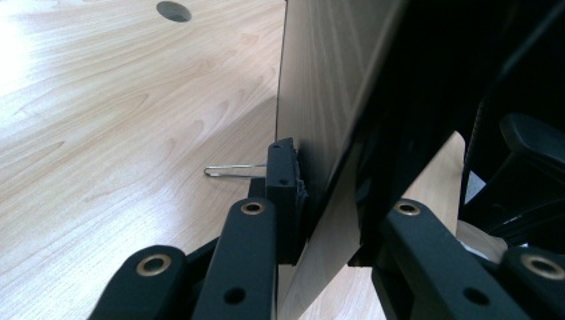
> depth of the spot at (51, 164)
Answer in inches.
Around 10 in
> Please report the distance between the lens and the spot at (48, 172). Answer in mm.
Around 238 mm
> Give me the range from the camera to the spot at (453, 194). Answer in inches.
Around 18 in
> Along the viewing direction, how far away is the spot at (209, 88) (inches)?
Around 14 in
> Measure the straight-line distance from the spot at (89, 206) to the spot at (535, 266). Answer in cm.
Around 28 cm
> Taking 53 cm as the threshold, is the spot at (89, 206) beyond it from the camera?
No
